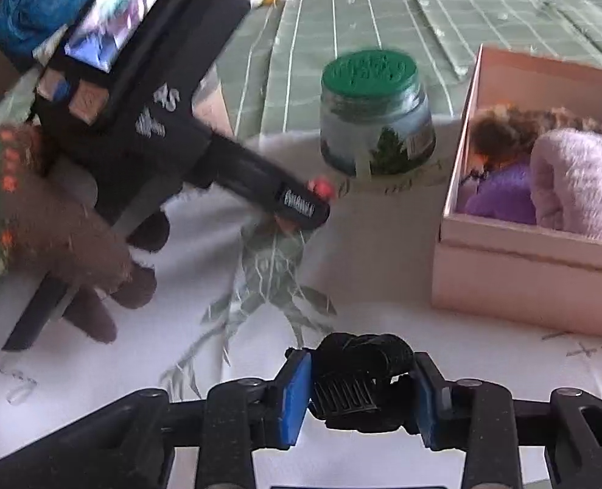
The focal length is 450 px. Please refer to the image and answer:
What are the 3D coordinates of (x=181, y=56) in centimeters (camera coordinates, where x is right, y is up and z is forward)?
(-4.4, 6.6, 14.7)

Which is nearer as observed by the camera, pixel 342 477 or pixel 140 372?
pixel 342 477

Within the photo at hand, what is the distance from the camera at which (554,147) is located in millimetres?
201

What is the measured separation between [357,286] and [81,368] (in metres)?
0.18

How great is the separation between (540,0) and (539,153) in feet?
1.57

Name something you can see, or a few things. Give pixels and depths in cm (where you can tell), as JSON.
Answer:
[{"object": "pink box", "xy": [596, 276], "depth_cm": 17.3}, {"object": "brown knitted glove", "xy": [66, 234]}, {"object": "purple fluffy scrunchie", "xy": [590, 185], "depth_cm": 17.5}]

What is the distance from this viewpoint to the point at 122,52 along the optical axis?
138mm

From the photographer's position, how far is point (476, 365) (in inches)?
8.04

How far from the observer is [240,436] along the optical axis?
2.82 inches

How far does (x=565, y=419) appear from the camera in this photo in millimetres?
69

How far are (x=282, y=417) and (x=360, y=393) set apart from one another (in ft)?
0.12

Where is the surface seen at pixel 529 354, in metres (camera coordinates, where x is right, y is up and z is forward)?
(0.113, -0.055, 0.201)

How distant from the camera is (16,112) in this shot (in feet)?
1.84

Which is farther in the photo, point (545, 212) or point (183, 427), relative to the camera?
point (545, 212)

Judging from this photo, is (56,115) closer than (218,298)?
Yes

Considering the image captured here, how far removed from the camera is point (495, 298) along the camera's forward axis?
0.21 meters

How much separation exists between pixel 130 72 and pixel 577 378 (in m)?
0.23

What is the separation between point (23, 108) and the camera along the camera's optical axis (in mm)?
567
